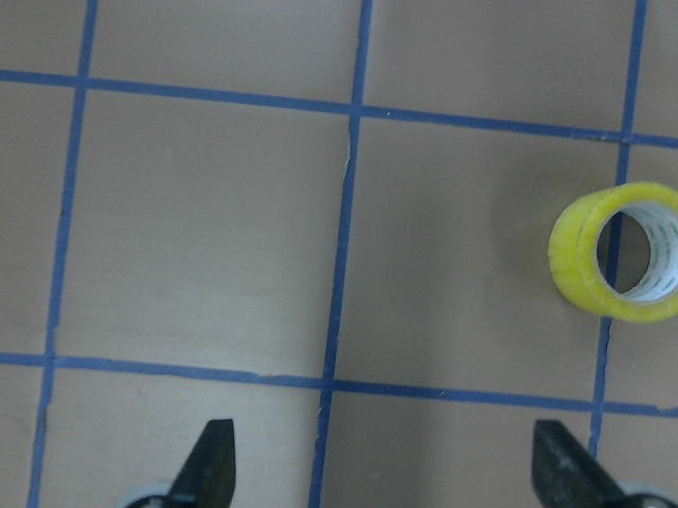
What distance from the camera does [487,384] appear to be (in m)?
0.408

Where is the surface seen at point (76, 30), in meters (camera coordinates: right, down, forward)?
(-0.219, -0.183, 0.400)

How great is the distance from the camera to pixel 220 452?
131mm

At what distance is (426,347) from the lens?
0.406 m

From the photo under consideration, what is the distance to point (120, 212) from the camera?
398 mm

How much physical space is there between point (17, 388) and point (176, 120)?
25.1cm

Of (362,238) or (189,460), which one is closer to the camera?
(189,460)

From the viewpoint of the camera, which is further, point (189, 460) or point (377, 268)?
point (377, 268)

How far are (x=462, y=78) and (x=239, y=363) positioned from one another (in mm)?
301

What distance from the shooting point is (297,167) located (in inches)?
15.96

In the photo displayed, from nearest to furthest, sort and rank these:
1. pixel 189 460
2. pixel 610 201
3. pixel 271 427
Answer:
1. pixel 189 460
2. pixel 610 201
3. pixel 271 427

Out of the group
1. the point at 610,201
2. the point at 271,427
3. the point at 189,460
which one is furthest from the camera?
the point at 271,427

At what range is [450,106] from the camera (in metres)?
0.413

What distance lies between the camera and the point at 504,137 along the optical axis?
0.414 meters

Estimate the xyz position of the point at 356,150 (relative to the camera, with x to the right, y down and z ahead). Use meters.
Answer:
(0.011, -0.085, 0.408)

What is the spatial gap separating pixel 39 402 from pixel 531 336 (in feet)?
1.325

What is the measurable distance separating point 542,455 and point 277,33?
0.378 meters

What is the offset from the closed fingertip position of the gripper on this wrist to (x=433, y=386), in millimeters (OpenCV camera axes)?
(63, 52, 245)

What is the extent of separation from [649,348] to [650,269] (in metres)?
0.068

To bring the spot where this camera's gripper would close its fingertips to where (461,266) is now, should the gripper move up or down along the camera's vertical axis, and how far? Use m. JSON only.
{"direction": "up", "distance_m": 0.048}

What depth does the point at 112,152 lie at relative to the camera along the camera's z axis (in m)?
0.399

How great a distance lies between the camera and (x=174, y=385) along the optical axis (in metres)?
0.396

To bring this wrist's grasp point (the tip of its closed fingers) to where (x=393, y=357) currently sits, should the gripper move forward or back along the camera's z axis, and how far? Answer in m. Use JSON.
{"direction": "forward", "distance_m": 0.244}

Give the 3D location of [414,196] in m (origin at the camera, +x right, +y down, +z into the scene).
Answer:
(0.059, -0.048, 0.409)

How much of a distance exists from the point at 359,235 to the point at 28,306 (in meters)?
0.273

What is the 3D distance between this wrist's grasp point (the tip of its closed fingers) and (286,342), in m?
0.248
